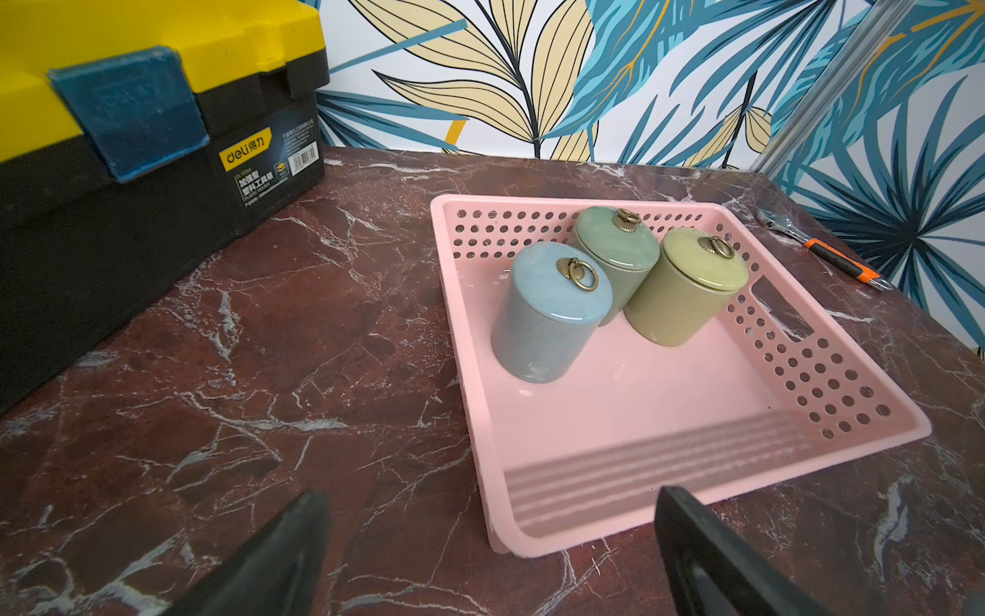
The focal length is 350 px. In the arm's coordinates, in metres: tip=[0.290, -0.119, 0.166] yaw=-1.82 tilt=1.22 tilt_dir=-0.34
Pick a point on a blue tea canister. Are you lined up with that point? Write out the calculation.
Blue tea canister: pixel (559, 296)
Spot straight below the gripper: (433, 577)
Gap right in the picture ≈ 0.063 m
Gap up in the picture ≈ 0.141 m
Picture right, in the arm's axes = (cos(yaw), sin(yaw)) = (cos(-1.82), sin(-1.82)) = (-0.247, -0.969)
Picture up, in the arm's axes = (-sin(yaw), cos(yaw)) = (0.969, -0.247)
Move = gap right * picture right + gap up * picture up = 0.063 * (-0.247, -0.969) + 0.141 * (0.969, -0.247) = (0.121, -0.096) m
Goal = tip + move = (0.290, -0.119) + (0.121, -0.096) = (0.411, -0.215) m
Distance to move = sqrt(0.121^2 + (-0.096)^2) = 0.154 m
Lined up (within 0.02 m)? 0.154 >= 0.02, so no
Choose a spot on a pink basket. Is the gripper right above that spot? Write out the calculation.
Pink basket: pixel (720, 416)
Spot straight below the gripper: (433, 577)
Gap right in the picture ≈ 0.253 m
Gap up in the picture ≈ 0.117 m
Picture right, in the arm's axes = (cos(yaw), sin(yaw)) = (cos(-1.82), sin(-1.82)) = (-0.247, -0.969)
Picture up, in the arm's axes = (-sin(yaw), cos(yaw)) = (0.969, -0.247)
Move = gap right * picture right + gap up * picture up = 0.253 * (-0.247, -0.969) + 0.117 * (0.969, -0.247) = (0.051, -0.274) m
Goal = tip + move = (0.290, -0.119) + (0.051, -0.274) = (0.341, -0.393) m
Distance to move = sqrt(0.051^2 + (-0.274)^2) = 0.279 m
Lined up (within 0.02 m)? 0.279 >= 0.02, so no
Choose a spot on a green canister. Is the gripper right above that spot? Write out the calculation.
Green canister: pixel (610, 234)
Spot straight below the gripper: (433, 577)
Gap right in the picture ≈ 0.120 m
Gap up in the picture ≈ 0.218 m
Picture right, in the arm's axes = (cos(yaw), sin(yaw)) = (cos(-1.82), sin(-1.82)) = (-0.247, -0.969)
Picture up, in the arm's axes = (-sin(yaw), cos(yaw)) = (0.969, -0.247)
Move = gap right * picture right + gap up * picture up = 0.120 * (-0.247, -0.969) + 0.218 * (0.969, -0.247) = (0.182, -0.170) m
Goal = tip + move = (0.290, -0.119) + (0.182, -0.170) = (0.472, -0.289) m
Distance to move = sqrt(0.182^2 + (-0.170)^2) = 0.249 m
Lined up (within 0.02 m)? 0.249 >= 0.02, so no
